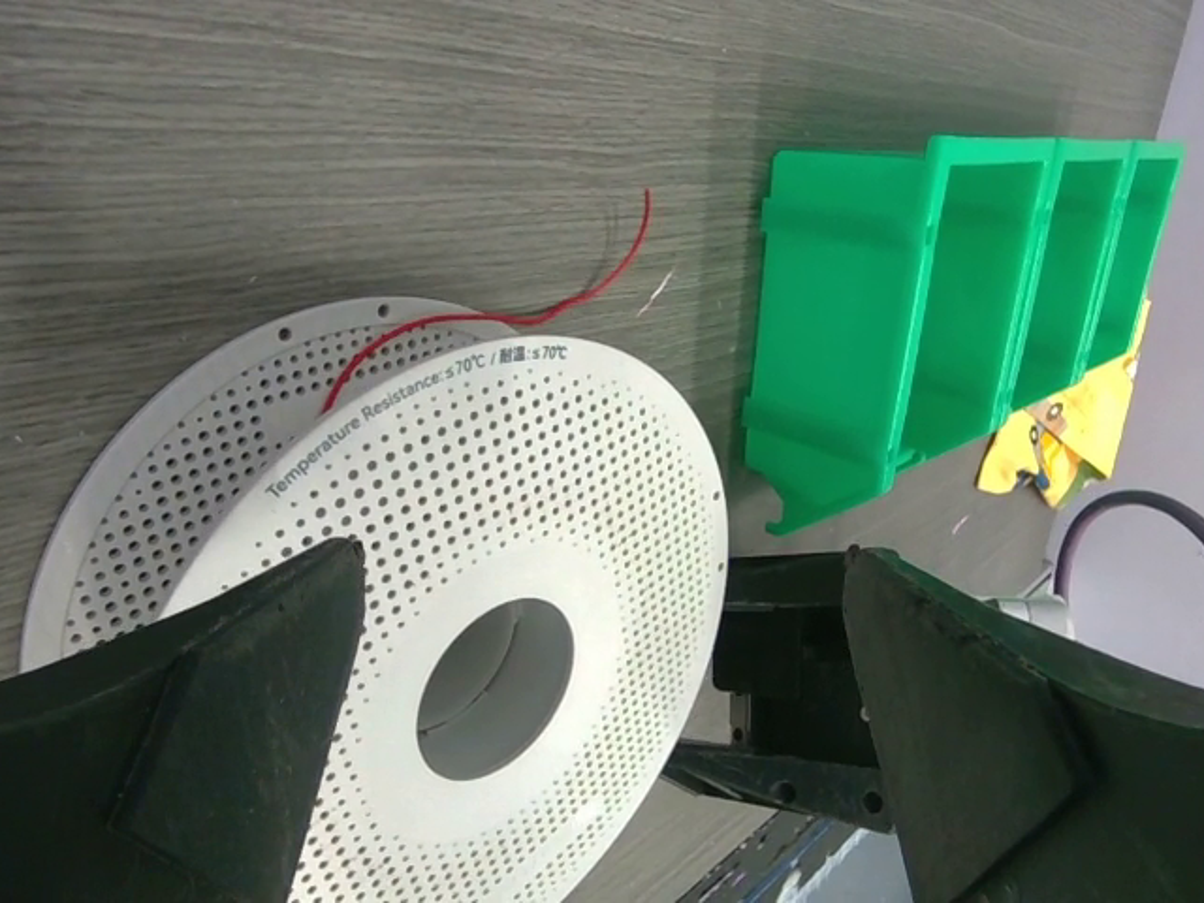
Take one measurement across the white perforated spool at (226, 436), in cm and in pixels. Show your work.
Physical size ≈ 12.0 cm
Opposite edges: (23, 636), (368, 297)
Size in pixels = sqrt((368 - 23)^2 + (636 - 297)^2) = 484 px
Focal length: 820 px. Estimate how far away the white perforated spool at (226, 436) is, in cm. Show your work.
Distance = focal length * physical size / size in pixels = 820 * 12.0 / 484 = 20.3 cm
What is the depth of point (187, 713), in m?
0.086
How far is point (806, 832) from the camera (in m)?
0.611
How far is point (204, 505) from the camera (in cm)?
21.7
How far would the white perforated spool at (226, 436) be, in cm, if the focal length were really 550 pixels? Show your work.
Distance = focal length * physical size / size in pixels = 550 * 12.0 / 484 = 13.6 cm
